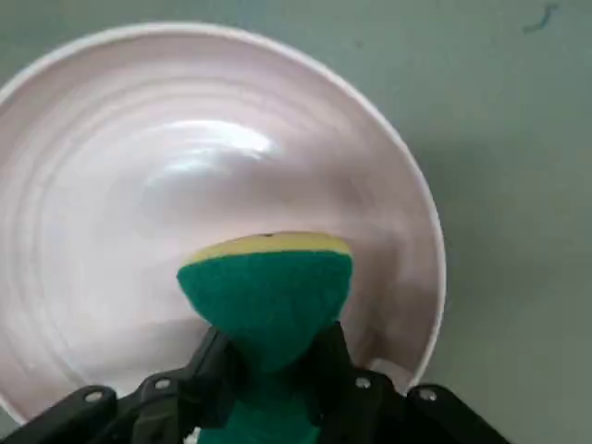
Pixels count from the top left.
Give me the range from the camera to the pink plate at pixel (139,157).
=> 0.151 m
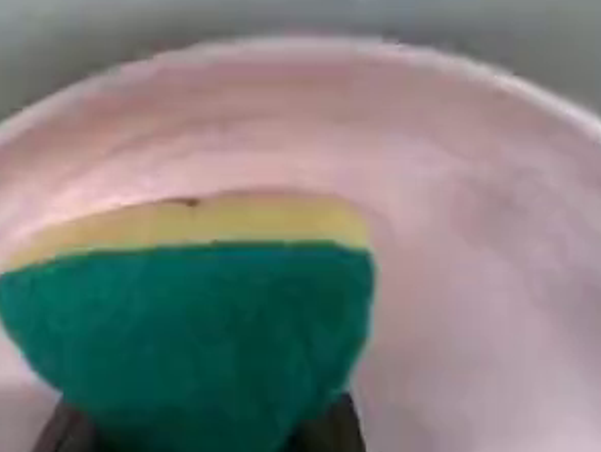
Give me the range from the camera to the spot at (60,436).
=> 0.123 m
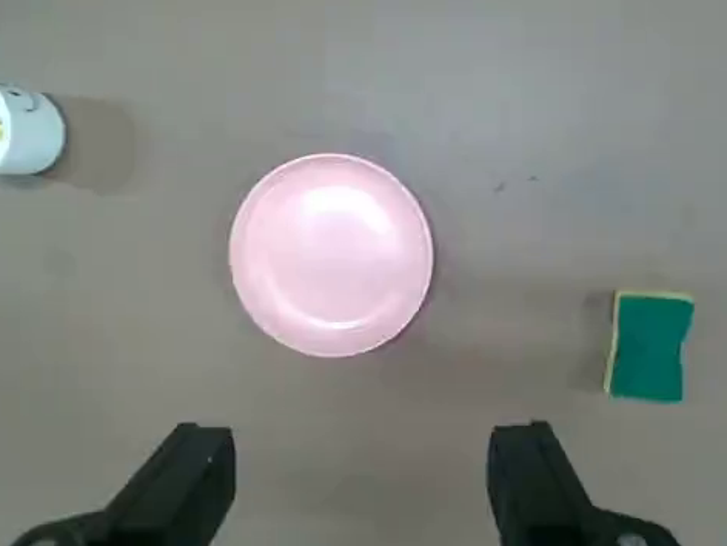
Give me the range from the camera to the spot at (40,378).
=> 0.678 m
